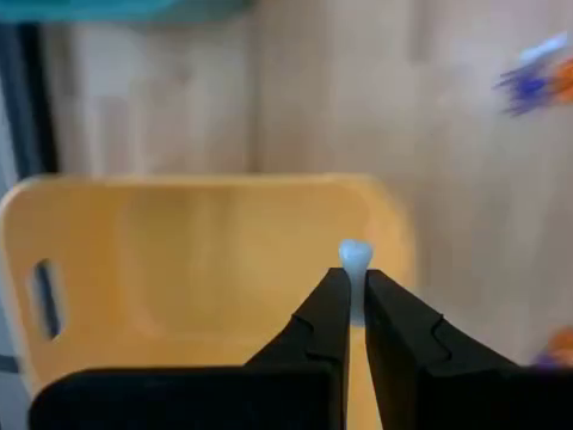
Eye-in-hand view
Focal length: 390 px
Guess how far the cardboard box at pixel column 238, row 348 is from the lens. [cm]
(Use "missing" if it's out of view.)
missing

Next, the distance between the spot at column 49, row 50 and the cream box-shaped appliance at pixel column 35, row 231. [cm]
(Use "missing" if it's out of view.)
missing

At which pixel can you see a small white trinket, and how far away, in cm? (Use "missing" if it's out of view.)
column 353, row 253, 10.6 cm

